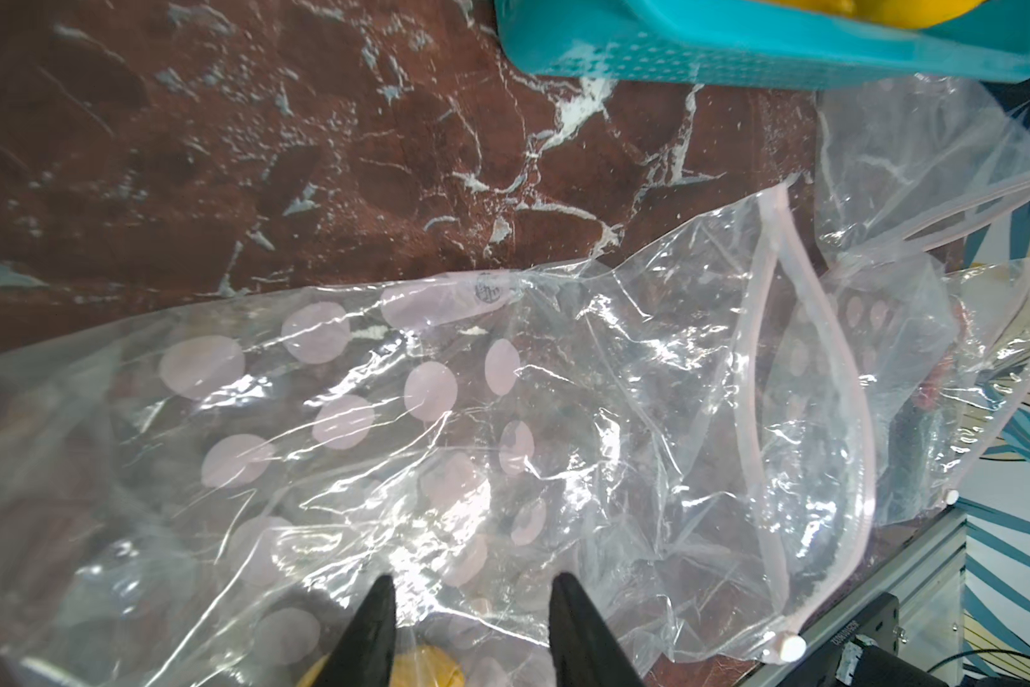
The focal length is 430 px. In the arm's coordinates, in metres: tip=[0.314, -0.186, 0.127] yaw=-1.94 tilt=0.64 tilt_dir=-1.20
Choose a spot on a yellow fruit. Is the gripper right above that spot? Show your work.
Yellow fruit: at (426, 675)
Spot straight below the gripper: (357, 456)
Gap right in the picture: about 0.024 m
Gap up in the picture: about -0.093 m
Picture right, in the arm's axes = (cos(yaw), sin(yaw)) = (cos(-1.94), sin(-1.94)) = (-0.361, -0.933)
Picture up, in the arm's axes = (-sin(yaw), cos(yaw)) = (0.933, -0.361)
Move = gap right * picture right + gap up * picture up = 0.024 * (-0.361, -0.933) + (-0.093) * (0.933, -0.361) = (-0.095, 0.011) m
Target = tip + move = (0.314, -0.186) + (-0.095, 0.011) = (0.219, -0.175) m
Distance to move = sqrt((-0.095)^2 + 0.011^2) = 0.096 m
Lined up (within 0.02 m)? 0.096 >= 0.02, so no
